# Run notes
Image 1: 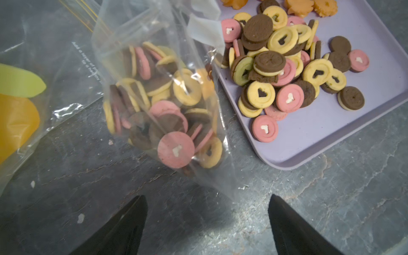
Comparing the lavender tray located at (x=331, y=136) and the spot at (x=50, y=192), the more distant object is the lavender tray located at (x=331, y=136).
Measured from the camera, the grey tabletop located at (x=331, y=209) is 6.4 in away.
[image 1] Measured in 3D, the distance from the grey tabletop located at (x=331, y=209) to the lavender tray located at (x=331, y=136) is 3.1 in.
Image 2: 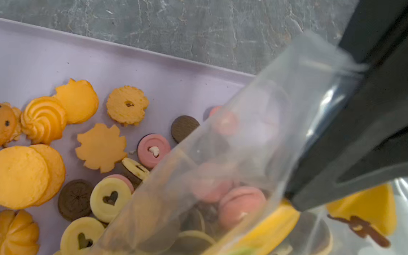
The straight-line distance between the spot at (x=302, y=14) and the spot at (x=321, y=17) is 1.1 in.
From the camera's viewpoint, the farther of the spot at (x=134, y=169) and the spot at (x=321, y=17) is the spot at (x=321, y=17).
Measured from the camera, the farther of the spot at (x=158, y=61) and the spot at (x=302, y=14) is the spot at (x=302, y=14).
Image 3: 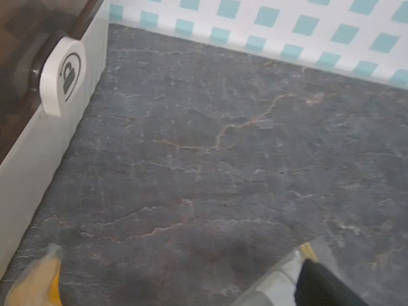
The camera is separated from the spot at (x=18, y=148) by 7.1 in.
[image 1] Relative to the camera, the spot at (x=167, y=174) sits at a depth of 6.1 in.
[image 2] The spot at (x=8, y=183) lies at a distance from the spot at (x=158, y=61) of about 6.9 in.
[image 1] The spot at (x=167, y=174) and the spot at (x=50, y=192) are 4.5 in apart.
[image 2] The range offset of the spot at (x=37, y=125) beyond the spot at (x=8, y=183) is 1.4 in.
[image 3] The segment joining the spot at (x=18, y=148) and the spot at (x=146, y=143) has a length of 7.5 in.
